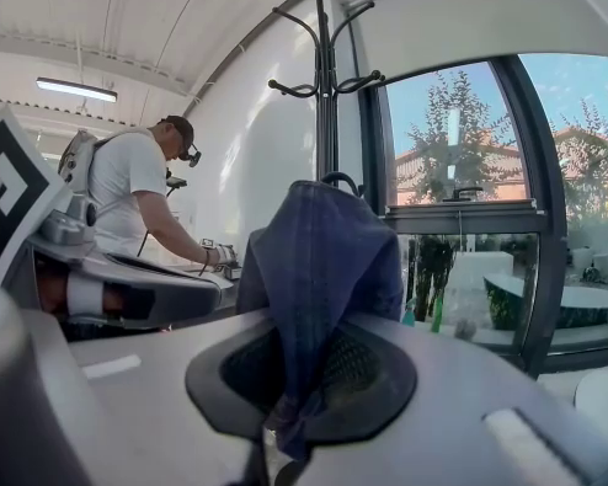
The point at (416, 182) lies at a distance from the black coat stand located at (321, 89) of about 60 cm.
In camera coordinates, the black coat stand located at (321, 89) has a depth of 33 cm.
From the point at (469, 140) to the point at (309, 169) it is 70 cm.
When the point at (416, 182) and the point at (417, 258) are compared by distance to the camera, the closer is the point at (416, 182).
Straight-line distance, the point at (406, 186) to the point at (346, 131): 37 cm.
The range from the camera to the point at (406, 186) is 74 cm.
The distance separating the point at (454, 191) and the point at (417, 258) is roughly 37 cm.
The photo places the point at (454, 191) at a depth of 61 cm.
